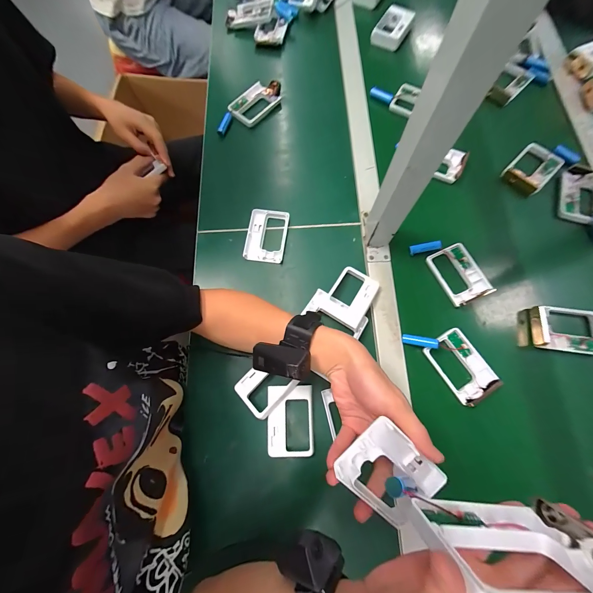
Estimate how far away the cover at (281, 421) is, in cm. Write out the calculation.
Endpoints: (284, 386), (287, 458)
Actual size ~ 10.2 cm
Apparent size = sqrt((287 - 284)**2 + (458 - 386)**2) = 72 px
Focal length ~ 270 px
Depth = focal length * actual size / apparent size = 270 * 10.2 / 72 = 38.2 cm
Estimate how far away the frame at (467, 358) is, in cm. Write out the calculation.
Endpoints: (438, 337), (485, 397)
Actual size ~ 11.5 cm
Apparent size = sqrt((485 - 438)**2 + (397 - 337)**2) = 76 px
Depth = focal length * actual size / apparent size = 270 * 11.5 / 76 = 40.9 cm
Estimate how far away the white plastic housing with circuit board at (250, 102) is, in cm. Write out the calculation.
Endpoints: (236, 119), (279, 82)
Actual size ~ 11.8 cm
Apparent size = sqrt((279 - 236)**2 + (119 - 82)**2) = 57 px
Depth = focal length * actual size / apparent size = 270 * 11.8 / 57 = 55.9 cm
